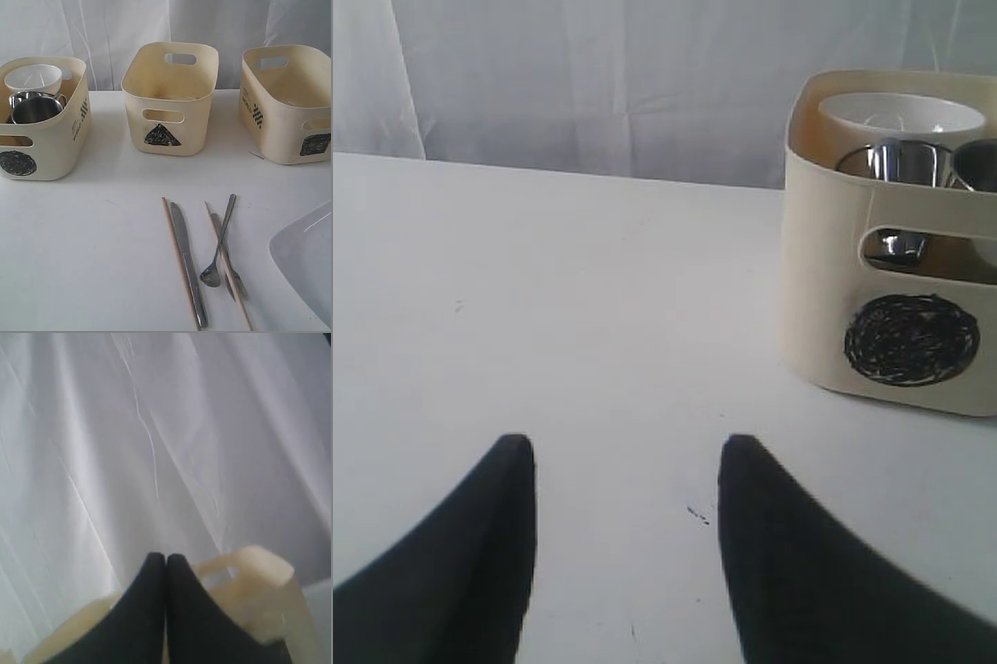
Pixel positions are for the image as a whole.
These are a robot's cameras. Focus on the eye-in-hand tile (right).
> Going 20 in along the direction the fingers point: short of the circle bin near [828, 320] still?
No.
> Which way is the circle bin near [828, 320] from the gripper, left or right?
Right.
